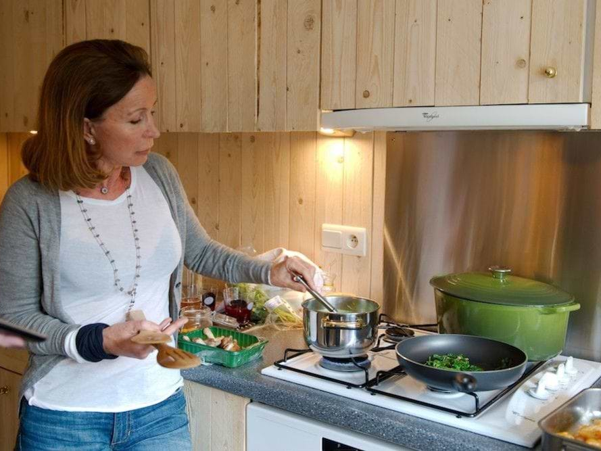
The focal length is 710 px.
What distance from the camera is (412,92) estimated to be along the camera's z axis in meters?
1.63

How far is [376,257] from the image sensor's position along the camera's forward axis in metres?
2.14

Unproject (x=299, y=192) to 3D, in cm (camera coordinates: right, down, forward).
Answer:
(0, -11, 230)

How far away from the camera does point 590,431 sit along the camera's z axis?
1.24 metres

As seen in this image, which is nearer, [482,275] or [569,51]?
[569,51]

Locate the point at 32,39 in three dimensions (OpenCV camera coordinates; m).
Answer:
(-0.94, -0.65, 2.48)

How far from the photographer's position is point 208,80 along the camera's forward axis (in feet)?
6.65

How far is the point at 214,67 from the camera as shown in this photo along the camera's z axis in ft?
6.59

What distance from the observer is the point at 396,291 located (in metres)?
2.11

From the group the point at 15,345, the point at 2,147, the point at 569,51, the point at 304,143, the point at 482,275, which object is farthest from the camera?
the point at 2,147

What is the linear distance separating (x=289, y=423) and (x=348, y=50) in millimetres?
900

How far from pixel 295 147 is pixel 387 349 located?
79 cm

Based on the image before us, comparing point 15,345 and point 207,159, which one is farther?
point 207,159

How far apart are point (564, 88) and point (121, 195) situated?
0.99 metres

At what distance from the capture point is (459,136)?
1.93m

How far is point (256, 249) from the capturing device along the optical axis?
8.04 ft

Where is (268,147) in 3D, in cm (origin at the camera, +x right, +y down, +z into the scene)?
(-11, -26, 237)

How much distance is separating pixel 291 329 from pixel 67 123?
920 millimetres

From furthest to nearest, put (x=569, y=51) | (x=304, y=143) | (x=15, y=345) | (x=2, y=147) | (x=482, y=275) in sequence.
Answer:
(x=2, y=147), (x=304, y=143), (x=482, y=275), (x=569, y=51), (x=15, y=345)

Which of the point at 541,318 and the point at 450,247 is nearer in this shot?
the point at 541,318

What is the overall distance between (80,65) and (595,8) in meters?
1.06

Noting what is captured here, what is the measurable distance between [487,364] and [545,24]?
73cm

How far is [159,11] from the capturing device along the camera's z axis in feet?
6.99
